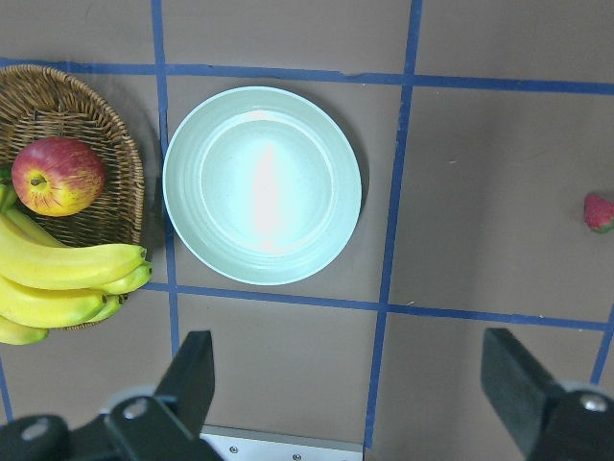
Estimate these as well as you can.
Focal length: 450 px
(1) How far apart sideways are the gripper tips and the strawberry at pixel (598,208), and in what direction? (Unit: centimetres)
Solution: Close to 24.6 centimetres right.
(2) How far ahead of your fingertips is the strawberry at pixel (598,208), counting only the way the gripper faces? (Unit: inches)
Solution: 10.6 inches more.
